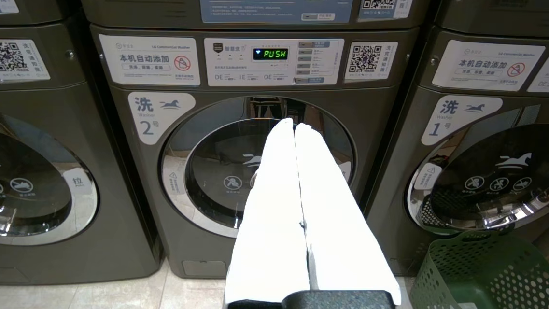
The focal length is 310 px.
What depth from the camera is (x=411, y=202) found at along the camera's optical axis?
974 mm

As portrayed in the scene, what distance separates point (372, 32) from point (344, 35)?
0.060 metres

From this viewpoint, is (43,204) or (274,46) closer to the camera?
(274,46)

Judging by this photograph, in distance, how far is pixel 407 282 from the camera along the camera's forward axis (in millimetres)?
1258

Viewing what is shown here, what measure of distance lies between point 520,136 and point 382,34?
1.615ft

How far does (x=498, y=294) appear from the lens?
119.3 centimetres

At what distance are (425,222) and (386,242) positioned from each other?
0.152 m

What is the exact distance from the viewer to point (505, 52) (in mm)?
664

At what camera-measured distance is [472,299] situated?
125.2cm

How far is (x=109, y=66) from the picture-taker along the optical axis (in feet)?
2.113

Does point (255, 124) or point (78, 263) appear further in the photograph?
point (78, 263)

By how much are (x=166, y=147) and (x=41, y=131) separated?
0.294 meters

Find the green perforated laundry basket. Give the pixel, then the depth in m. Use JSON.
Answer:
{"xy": [486, 276], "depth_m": 1.227}

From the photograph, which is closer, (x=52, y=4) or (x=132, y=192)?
(x=52, y=4)

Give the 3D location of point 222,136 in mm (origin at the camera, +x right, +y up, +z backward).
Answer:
(-131, 45, -793)

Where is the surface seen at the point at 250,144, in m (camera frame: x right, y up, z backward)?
(-0.063, 0.027, -0.816)

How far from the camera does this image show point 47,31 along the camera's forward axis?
0.595 metres

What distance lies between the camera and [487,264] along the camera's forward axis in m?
1.196
